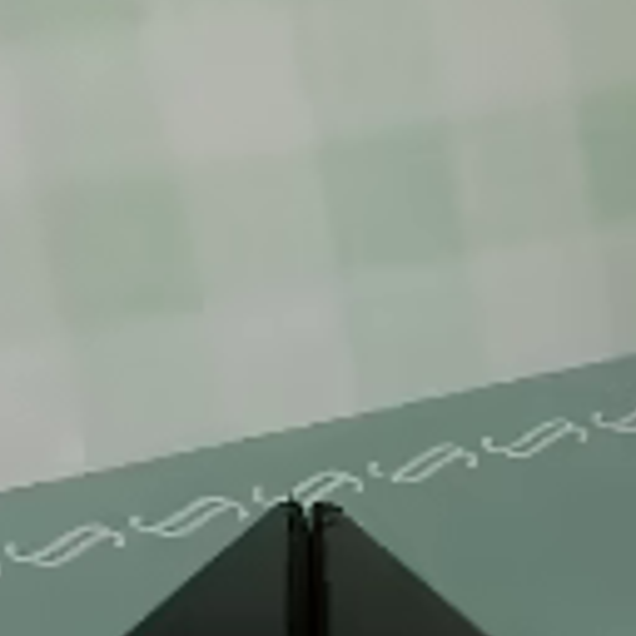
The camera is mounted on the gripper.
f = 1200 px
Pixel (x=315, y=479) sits 13.6 inches from the camera.
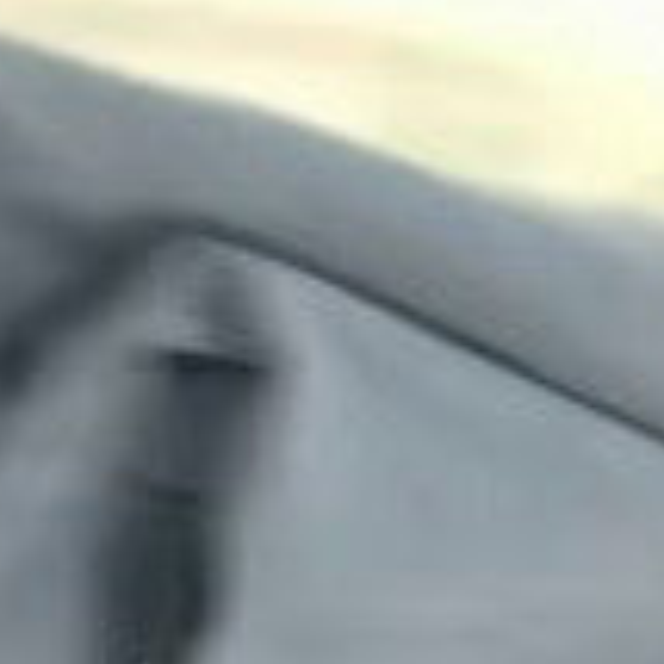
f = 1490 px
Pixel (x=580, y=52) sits 11.6 inches from the camera.
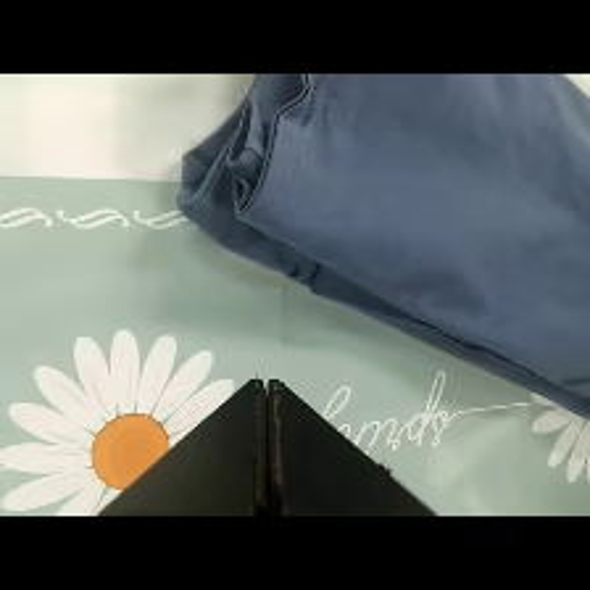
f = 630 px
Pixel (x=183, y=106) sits 12.3 inches from the camera.
